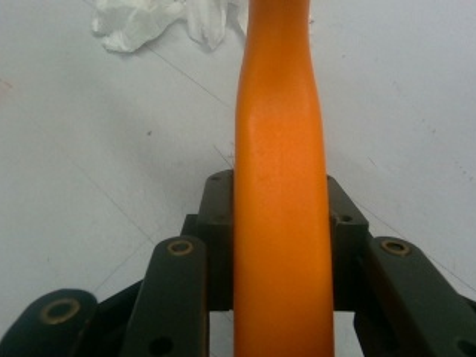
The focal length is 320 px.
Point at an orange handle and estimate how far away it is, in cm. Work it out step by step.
Pixel: (284, 304)
Edge pixels: (235, 178), (325, 178)
Size in pixels = 325 - 235 = 90 px
Actual size ≈ 2.1 cm
Distance = focal length · actual size / size in pixels = 320 · 2.1 / 90 = 7.5 cm
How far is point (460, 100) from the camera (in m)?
0.207
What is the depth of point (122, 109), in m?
0.212
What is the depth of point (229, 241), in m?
0.077
